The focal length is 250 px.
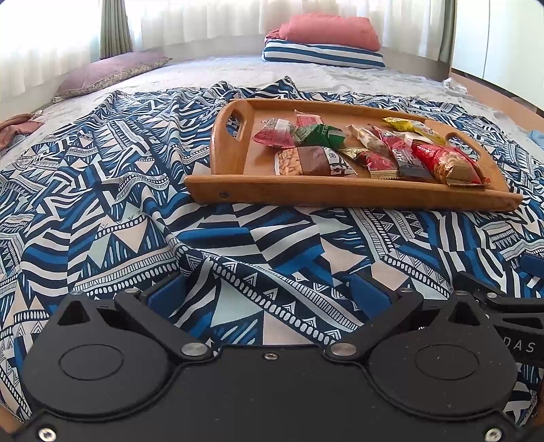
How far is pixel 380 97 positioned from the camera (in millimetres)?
532

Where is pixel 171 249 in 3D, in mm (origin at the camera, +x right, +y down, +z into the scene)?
(-64, 23, 155)

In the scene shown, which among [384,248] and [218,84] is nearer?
[384,248]

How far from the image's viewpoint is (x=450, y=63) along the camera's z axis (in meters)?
1.177

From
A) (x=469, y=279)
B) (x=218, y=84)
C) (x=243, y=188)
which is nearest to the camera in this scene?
(x=469, y=279)

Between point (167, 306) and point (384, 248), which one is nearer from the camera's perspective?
point (167, 306)

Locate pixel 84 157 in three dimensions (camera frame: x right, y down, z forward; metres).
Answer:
(-0.269, -0.082, 0.286)

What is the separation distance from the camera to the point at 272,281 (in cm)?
14.2

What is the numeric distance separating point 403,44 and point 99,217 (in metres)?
1.872

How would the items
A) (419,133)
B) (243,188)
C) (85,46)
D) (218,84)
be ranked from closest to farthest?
(243,188)
(419,133)
(218,84)
(85,46)

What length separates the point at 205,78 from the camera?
0.732m

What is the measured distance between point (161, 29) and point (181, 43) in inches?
7.69

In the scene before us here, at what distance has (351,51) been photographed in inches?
41.63

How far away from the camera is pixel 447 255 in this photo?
0.540 ft

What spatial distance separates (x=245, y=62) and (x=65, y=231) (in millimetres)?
1177

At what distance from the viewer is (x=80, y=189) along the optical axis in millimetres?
224

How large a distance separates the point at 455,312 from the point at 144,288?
158mm

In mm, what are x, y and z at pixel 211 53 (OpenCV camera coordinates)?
(-382, -1047, 1378)

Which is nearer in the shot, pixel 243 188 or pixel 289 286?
pixel 289 286

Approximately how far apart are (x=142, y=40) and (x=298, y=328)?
1.904m

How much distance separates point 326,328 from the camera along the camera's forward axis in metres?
0.123

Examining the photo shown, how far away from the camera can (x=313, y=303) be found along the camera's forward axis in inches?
5.33

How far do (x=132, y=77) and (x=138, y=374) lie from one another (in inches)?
57.65
